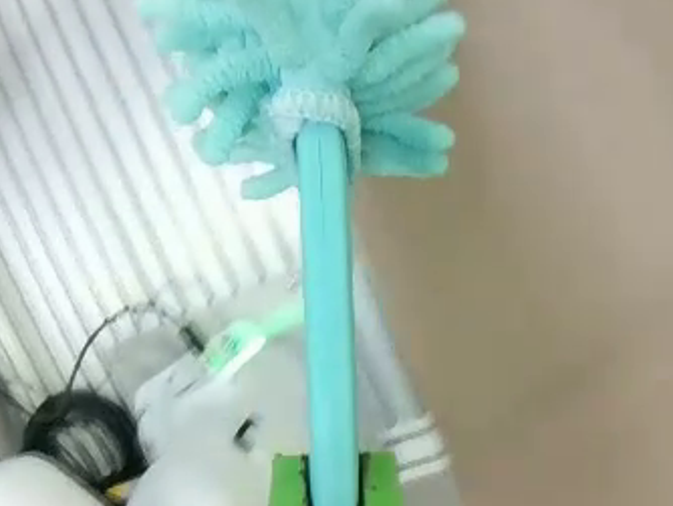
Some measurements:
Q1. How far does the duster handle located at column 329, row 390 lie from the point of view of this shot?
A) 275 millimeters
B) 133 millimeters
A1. B)

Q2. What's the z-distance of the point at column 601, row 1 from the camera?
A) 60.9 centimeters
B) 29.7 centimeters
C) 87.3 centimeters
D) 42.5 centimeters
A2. D)

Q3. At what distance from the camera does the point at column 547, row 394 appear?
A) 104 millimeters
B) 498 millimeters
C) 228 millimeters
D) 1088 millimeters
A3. B)

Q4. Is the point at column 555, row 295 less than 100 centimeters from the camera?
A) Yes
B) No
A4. A)

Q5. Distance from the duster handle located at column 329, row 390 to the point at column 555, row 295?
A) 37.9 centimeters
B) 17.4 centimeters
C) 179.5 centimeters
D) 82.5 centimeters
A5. A)

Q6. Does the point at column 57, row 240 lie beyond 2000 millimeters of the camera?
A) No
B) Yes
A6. A)

